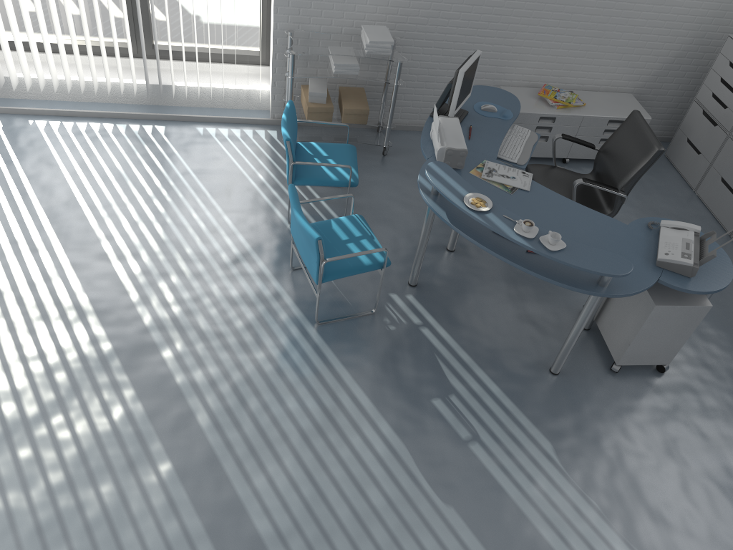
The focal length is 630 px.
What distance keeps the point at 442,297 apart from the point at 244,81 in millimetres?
2710

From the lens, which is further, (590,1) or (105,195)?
(590,1)

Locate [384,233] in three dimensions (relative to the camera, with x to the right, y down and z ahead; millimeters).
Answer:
(126, -301, 4562)

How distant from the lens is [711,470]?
11.4 feet

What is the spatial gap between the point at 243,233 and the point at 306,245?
3.03ft

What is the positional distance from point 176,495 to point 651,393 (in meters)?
2.75

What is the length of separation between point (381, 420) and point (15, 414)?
1864 mm

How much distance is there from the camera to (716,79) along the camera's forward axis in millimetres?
5225

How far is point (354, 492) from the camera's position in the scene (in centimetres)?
312

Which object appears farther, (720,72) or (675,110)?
(675,110)

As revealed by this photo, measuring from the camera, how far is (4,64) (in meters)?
5.16

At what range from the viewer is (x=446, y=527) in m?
3.05

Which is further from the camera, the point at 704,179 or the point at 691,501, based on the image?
the point at 704,179

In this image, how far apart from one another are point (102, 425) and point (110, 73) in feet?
10.8

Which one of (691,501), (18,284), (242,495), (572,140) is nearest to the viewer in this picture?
(242,495)

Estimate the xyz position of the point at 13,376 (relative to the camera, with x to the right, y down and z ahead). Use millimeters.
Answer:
(-1858, 533, 3338)

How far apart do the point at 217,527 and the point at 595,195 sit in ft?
10.9

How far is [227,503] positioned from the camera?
3.00 meters

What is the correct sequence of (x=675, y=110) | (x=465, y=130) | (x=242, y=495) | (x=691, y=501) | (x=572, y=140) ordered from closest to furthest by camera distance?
(x=242, y=495)
(x=691, y=501)
(x=465, y=130)
(x=572, y=140)
(x=675, y=110)

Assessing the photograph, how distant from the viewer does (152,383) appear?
3.42 meters

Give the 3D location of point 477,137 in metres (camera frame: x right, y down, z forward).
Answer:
(0.73, -0.91, 4.20)

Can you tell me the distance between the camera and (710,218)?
5239 mm

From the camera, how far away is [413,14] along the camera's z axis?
4915 millimetres
